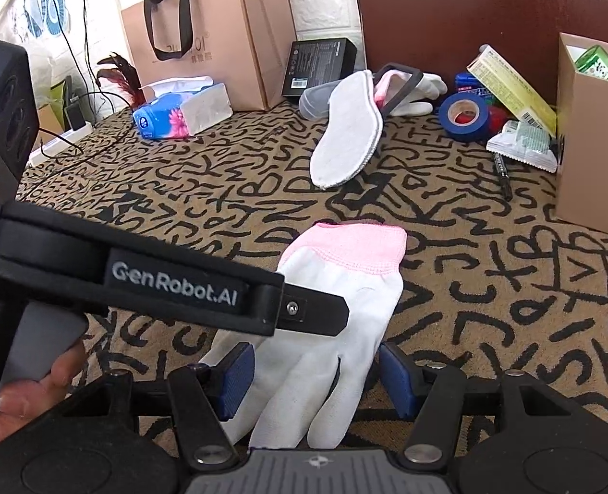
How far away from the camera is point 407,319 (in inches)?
7.27

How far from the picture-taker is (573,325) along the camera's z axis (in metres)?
0.15

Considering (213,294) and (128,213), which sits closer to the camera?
(213,294)

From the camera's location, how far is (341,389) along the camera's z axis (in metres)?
0.13

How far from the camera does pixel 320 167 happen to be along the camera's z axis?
0.34m

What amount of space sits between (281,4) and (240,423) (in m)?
0.59

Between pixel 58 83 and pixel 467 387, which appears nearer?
pixel 467 387

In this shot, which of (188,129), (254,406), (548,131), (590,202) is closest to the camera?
(254,406)

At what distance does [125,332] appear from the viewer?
0.699ft

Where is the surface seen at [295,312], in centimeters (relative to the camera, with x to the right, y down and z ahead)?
(-0.3, 2.2, 11.9)

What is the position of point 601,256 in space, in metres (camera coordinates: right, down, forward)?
(0.205, 0.004, 0.186)

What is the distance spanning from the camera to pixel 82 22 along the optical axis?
793 mm

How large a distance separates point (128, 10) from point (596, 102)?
2.426 ft

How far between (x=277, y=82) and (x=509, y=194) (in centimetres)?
41.7

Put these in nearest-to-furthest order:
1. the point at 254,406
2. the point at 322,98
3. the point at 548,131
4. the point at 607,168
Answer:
the point at 254,406
the point at 607,168
the point at 548,131
the point at 322,98

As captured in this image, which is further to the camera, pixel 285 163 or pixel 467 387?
pixel 285 163

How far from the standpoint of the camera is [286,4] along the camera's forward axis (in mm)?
499

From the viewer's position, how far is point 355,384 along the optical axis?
0.456ft

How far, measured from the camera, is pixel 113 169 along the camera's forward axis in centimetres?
48.9

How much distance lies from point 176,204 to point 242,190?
70 mm

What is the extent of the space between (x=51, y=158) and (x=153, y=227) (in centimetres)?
63.0

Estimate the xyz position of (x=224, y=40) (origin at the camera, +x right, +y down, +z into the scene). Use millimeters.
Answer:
(-126, -322, 484)

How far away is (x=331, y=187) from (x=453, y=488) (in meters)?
0.28
